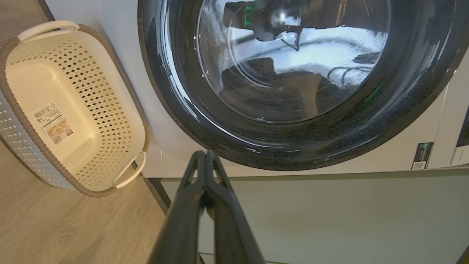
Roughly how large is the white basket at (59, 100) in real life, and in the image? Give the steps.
Real size ≈ 29.3 cm
Edges: (22, 32), (111, 192)
Size in the image = √((111 - 22)² + (192 - 32)²) = 183 px
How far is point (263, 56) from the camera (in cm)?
37.8
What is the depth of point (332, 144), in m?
0.383
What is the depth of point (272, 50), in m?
0.368
